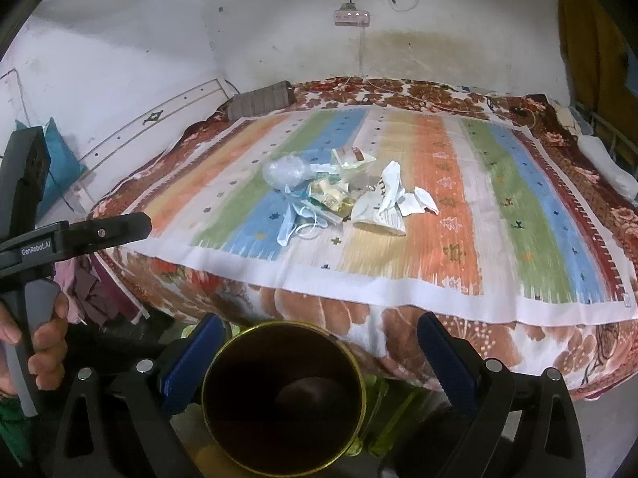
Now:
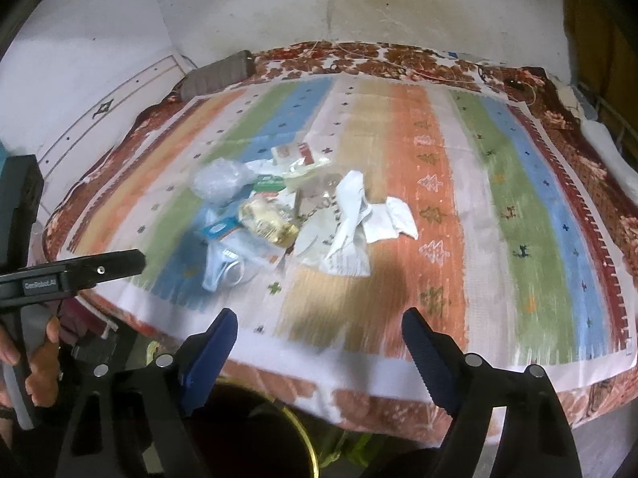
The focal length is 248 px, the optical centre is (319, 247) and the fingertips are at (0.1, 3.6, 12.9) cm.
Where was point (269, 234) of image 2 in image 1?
[333, 204]
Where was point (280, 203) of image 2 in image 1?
[339, 186]
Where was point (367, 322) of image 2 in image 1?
[406, 260]
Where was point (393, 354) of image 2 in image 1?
[428, 279]
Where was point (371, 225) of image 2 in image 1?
[404, 205]
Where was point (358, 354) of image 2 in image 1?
[401, 281]
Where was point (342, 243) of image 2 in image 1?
[388, 205]
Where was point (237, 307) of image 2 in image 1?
[305, 254]
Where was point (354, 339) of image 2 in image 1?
[398, 270]
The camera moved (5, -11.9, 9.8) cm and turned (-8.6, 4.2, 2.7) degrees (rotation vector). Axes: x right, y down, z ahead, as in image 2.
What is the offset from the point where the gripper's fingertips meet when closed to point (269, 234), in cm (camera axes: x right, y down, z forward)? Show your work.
Same point in image 1: (333, 204)
Lens distortion: small
Corrected for the turn = (333, 204) rotated by (8.6, -4.2, -2.7) degrees = (312, 164)
Shift in y = 164 - 234 = -70 px
Pixels from centre = 164 - 247 = -83 px
Depth = (focal length * move down - pixels from centre * move ahead) / shift = (248 * (-11.9) - (-83) * 9.8) / (-70) = (-2951.2 - (-813.4)) / (-70) = -2137.8 / (-70) = 30.5 cm
Right of the camera = (x - centre x) * depth / focal length = (269 - 319) * 30.5 / 248 = -6.1 cm
Down from the camera = (y - centre y) * depth / focal length = (234 - 247) * 30.5 / 248 = -1.6 cm
Offset = (right, down, depth) - fingertips = (-6.1, -1.6, 30.5) - (0.1, 3.6, 12.9) = (-6.2, -5.2, 17.6) cm
Is that point where the fingertips would close? no
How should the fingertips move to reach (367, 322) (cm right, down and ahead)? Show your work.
Same point in image 1: (406, 260)
Lens distortion: small
Corrected for the turn = (406, 260) rotated by (8.6, -4.2, -2.7) degrees = (386, 219)
Shift in y = 219 - 322 = -103 px
Pixels from centre = 219 - 247 = -28 px
Depth = (focal length * move down - pixels from centre * move ahead) / shift = (248 * (-11.9) - (-28) * 9.8) / (-103) = (-2951.2 - (-274.4)) / (-103) = -2676.8 / (-103) = 26.0 cm
Right of the camera ~ 5.3 cm
Down from the camera ~ 8.2 cm
Offset = (right, down, depth) - fingertips = (5.3, 8.2, 26.0) - (0.1, 3.6, 12.9) = (5.2, 4.6, 13.1) cm
Is that point where the fingertips would close? no
